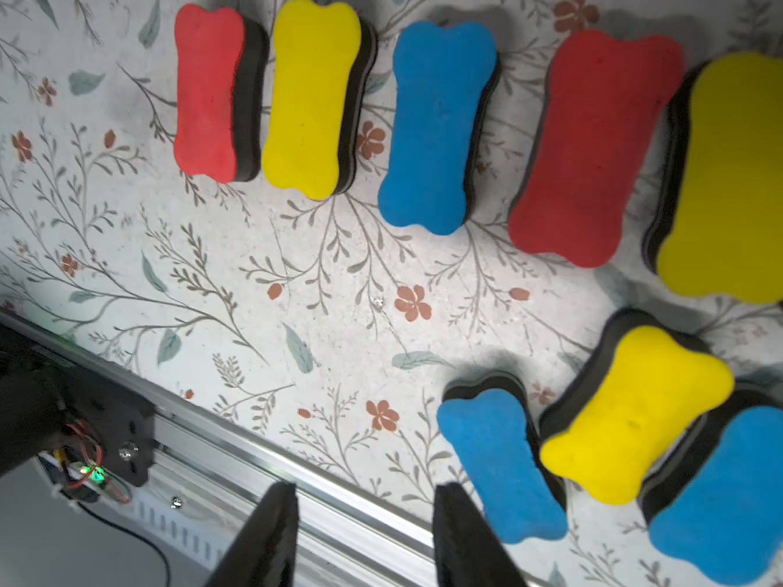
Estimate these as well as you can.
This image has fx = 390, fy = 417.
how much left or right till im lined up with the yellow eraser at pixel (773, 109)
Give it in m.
right by 0.118m
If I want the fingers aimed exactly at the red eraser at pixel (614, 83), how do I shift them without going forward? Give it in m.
right by 0.077m and up by 0.084m
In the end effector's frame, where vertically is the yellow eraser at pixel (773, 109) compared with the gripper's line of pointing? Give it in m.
up by 0.078m
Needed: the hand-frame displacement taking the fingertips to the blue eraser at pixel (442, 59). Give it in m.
right by 0.025m, up by 0.091m and forward by 0.099m
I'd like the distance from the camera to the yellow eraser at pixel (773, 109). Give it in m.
0.115m
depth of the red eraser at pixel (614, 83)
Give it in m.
0.126m
